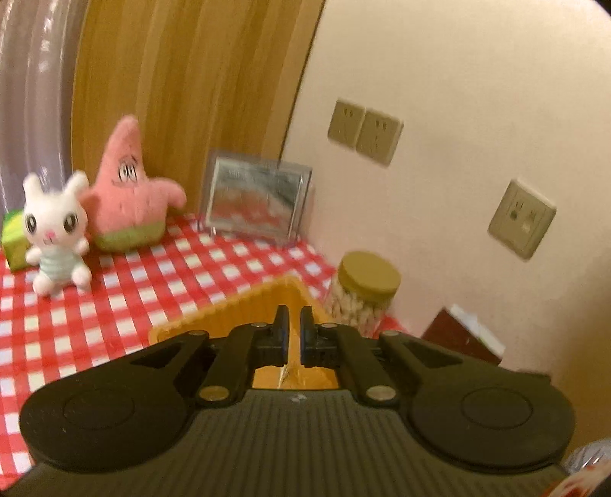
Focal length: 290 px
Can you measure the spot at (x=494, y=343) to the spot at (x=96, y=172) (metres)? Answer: Estimated: 0.707 m.
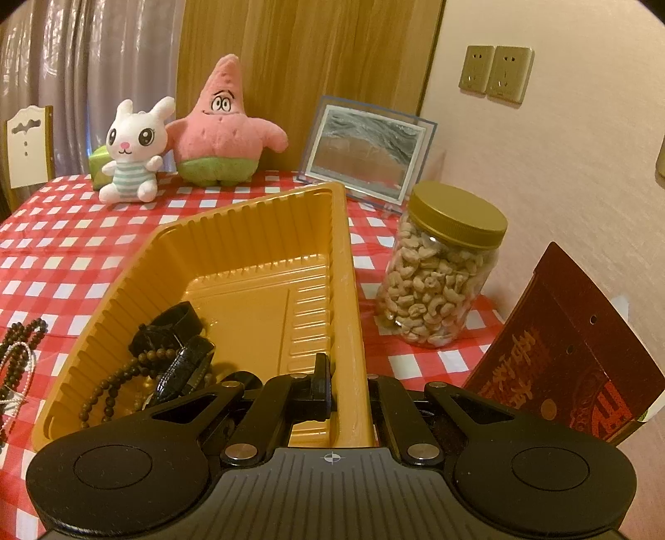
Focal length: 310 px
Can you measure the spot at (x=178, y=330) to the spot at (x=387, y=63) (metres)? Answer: Estimated: 0.589 m.
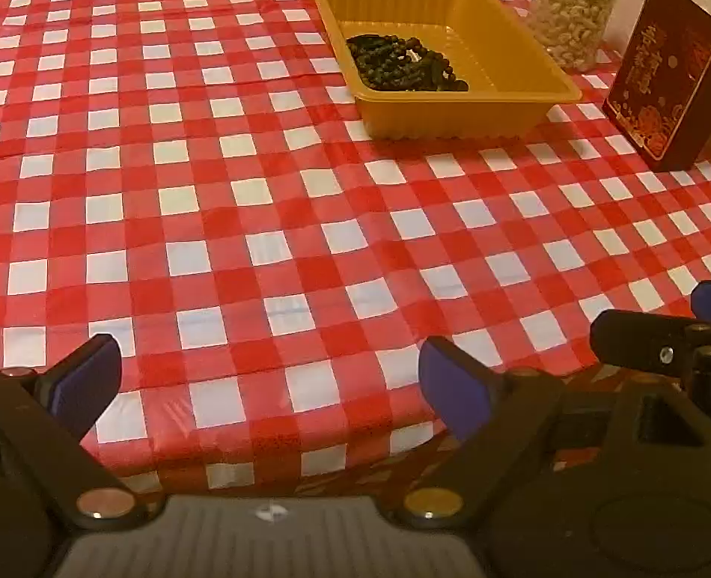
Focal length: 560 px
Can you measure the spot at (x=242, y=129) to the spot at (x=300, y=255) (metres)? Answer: Estimated: 0.141 m.
